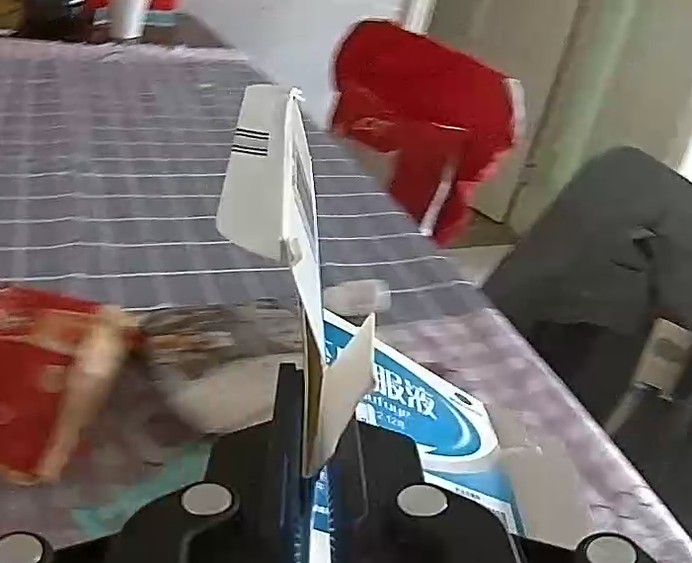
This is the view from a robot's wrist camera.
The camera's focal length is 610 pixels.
How far away from the viewer does the spot at (585, 155) sit? Reply in plain English.
2.14 metres.
Please give distance of the spot at (598, 11) from the spot at (297, 3). Reply in plain English.
It comes to 1.23 metres.
farther from camera: the spot at (688, 169) or the spot at (454, 231)? Reply in plain English.
My answer is the spot at (688, 169).
